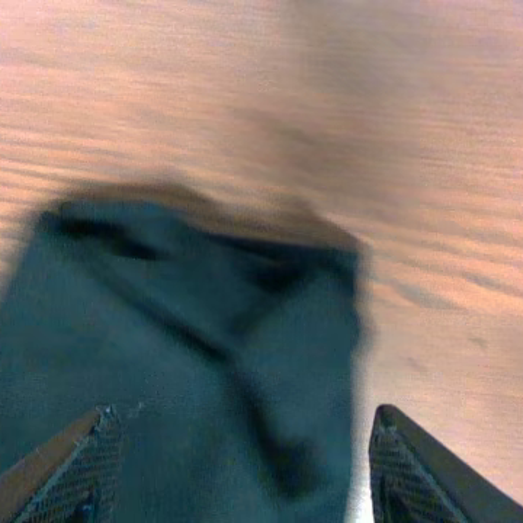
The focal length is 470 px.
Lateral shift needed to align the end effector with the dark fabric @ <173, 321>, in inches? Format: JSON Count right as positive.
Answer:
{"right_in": -1.5}
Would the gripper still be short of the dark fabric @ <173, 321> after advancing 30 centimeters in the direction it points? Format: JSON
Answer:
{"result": false}
